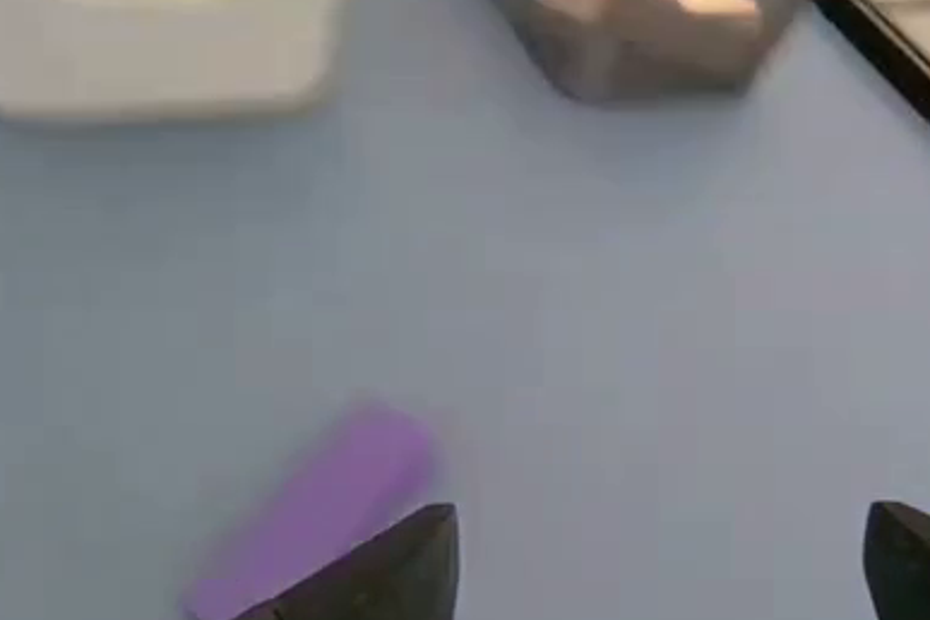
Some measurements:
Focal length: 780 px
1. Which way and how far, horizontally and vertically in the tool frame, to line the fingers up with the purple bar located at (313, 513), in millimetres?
Left 82 millimetres, down 44 millimetres.
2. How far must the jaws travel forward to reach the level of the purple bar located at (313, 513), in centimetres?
8.7 centimetres.
